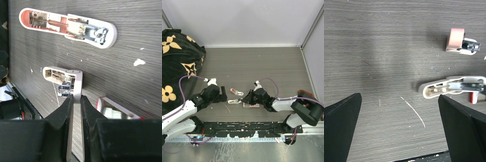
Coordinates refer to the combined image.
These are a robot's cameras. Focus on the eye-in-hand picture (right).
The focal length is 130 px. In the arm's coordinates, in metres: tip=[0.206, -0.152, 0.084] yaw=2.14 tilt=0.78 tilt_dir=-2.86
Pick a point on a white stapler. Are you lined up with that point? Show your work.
White stapler: at (452, 86)
Where the gripper would land if lowered vertically: (388, 85)
Offset right in the image ≈ 0.099 m
Offset up in the image ≈ -0.001 m
Image right, in the arm's axes = (cos(yaw), sin(yaw)) = (cos(2.14), sin(2.14)) = (-0.539, 0.842)
Image up, in the arm's axes = (-sin(yaw), cos(yaw)) = (-0.842, -0.539)
Move = offset right * image right + offset up * image up = 0.099 * (-0.539, 0.842) + (-0.001) * (-0.842, -0.539) = (-0.053, 0.084) m
Target = tip + move = (0.206, -0.152) + (-0.053, 0.084) = (0.153, -0.068) m
Length of the move = sqrt((-0.053)^2 + 0.084^2) = 0.099 m
Lined up (within 0.02 m)? 0.099 >= 0.02, so no
